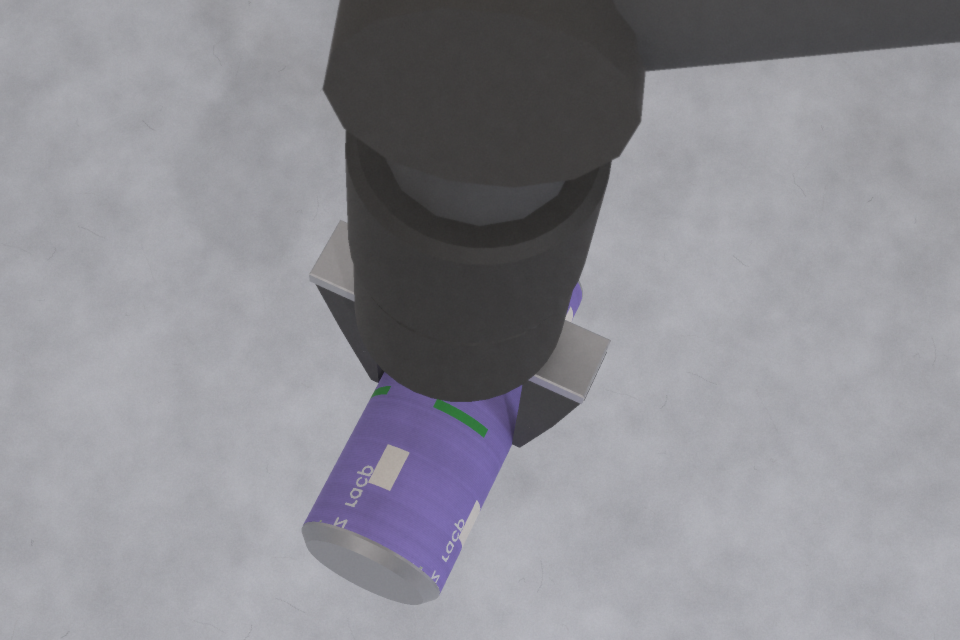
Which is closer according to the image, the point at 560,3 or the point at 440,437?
the point at 560,3

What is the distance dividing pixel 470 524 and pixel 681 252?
0.428 m

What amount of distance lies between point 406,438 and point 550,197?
0.561 ft

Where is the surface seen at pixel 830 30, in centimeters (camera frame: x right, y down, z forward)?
(6.6, -5.4, 29.1)

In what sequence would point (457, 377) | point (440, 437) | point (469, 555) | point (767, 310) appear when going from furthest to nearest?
point (767, 310) → point (469, 555) → point (440, 437) → point (457, 377)

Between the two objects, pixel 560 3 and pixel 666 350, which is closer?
pixel 560 3

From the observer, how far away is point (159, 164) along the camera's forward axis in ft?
3.168

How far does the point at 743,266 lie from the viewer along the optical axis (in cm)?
93.1

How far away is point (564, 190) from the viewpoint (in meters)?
0.384

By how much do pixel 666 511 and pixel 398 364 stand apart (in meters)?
0.442

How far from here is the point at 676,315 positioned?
0.918 metres

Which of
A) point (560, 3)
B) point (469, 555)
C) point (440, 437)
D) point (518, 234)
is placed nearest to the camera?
point (560, 3)

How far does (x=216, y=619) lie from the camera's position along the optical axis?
844mm

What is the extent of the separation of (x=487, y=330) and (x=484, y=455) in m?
0.133

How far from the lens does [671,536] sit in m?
0.861

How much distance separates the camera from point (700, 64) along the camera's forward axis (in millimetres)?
310

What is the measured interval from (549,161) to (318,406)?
0.586 metres

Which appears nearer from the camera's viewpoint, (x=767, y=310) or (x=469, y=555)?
(x=469, y=555)

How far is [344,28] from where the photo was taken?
0.977 ft

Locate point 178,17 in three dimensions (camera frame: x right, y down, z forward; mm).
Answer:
(-196, -197, 1013)

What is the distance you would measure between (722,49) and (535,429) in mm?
247

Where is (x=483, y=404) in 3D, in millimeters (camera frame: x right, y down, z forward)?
(1, 29, 541)

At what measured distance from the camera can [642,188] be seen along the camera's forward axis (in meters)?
0.955
